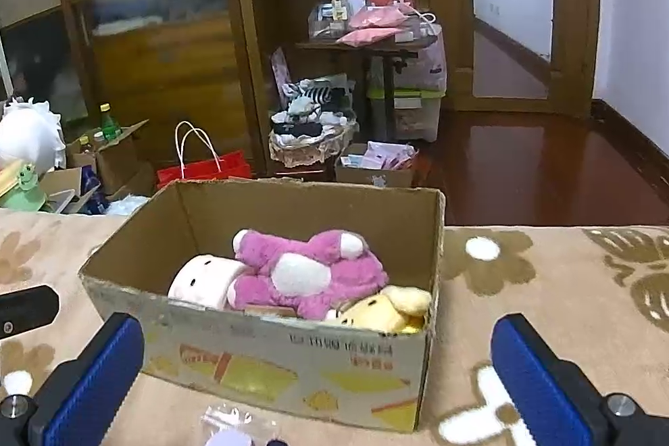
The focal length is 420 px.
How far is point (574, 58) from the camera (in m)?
1.645
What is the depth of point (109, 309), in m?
0.267
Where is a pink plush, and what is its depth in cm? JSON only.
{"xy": [328, 271], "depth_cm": 30.2}
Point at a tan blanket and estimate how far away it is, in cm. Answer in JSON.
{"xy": [666, 317], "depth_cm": 26.9}
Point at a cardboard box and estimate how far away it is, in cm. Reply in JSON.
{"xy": [291, 366], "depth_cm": 23.5}
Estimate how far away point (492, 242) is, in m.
0.397
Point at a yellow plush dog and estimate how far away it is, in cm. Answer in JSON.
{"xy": [396, 311], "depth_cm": 24.5}
